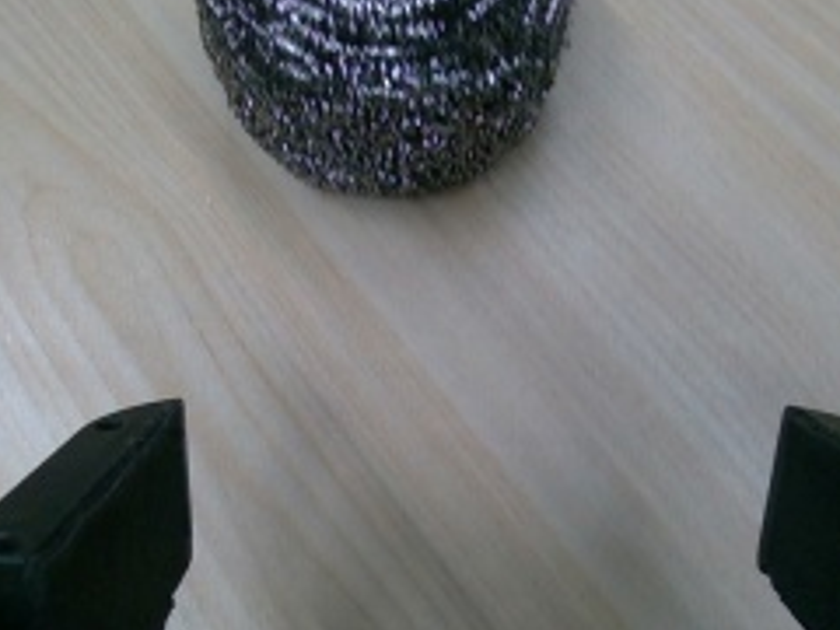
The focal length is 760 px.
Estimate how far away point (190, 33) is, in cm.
15.1
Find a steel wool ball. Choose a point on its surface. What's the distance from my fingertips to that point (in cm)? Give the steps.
Where the fingertips would meet: pixel (461, 429), depth ≈ 11.2 cm
Steel wool ball: pixel (386, 61), depth ≈ 10.9 cm
Ahead = object depth - fingertip depth = 10.9 - 11.2 = -0.3 cm
Right of the fingertips ≈ -1.1 cm
Down from the fingertips ≈ -5.3 cm
Total distance = √(ahead² + right² + down²) = √((-0.3)² + (-1.1)² + (-5.3)²) = 5.4 cm
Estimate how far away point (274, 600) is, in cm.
12.8
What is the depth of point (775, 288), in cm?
13.3
